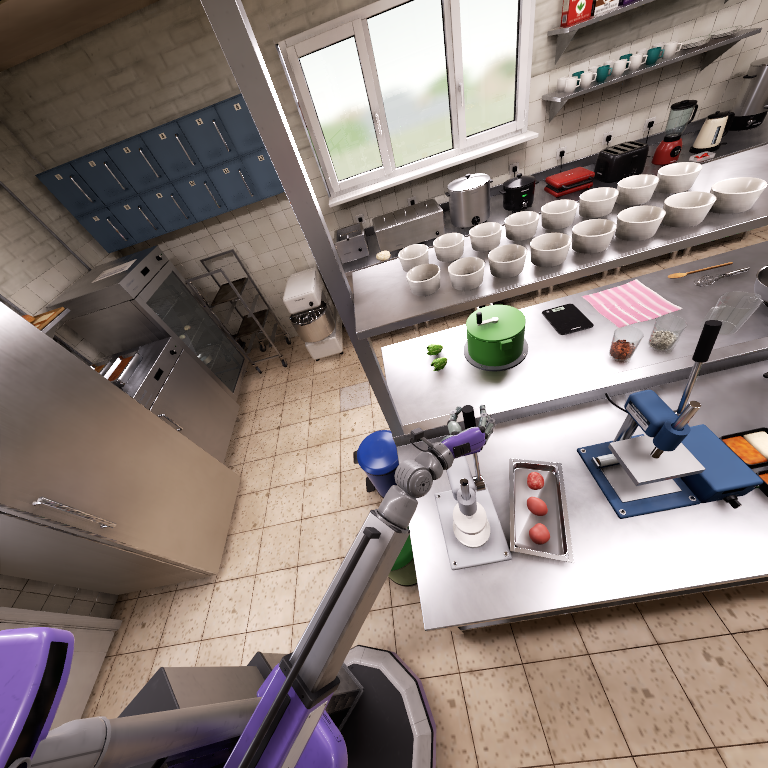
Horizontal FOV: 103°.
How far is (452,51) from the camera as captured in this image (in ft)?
7.11

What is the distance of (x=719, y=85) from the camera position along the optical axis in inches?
99.10

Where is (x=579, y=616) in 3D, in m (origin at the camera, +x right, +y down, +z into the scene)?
(0.970, 1.153, 1.506)

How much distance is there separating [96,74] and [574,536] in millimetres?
3896

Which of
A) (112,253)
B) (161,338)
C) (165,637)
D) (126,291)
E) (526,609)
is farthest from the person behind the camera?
(112,253)

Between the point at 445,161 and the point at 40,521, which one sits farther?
the point at 445,161

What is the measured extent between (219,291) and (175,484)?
2.01 metres

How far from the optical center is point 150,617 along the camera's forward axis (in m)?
2.04

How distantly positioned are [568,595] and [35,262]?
12.069ft

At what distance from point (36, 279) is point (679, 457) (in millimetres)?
3751

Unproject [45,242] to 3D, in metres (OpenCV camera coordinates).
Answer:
(-2.588, -1.082, 2.321)

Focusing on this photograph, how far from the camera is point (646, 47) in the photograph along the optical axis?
7.578 ft

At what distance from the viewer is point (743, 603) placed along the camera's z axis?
1395 mm

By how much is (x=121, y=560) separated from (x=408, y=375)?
1.89m

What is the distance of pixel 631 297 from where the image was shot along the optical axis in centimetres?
159.4

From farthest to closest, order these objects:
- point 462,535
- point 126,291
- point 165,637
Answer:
point 126,291 → point 165,637 → point 462,535

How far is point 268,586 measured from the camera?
6.472ft

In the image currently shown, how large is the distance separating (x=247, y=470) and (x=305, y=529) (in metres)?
0.84

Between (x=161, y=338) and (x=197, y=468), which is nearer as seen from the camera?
(x=197, y=468)

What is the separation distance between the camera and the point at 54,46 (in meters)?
2.00

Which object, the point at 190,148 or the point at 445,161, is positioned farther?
the point at 445,161

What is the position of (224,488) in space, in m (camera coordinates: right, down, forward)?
(-1.225, 0.802, 2.331)

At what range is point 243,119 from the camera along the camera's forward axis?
218.8cm
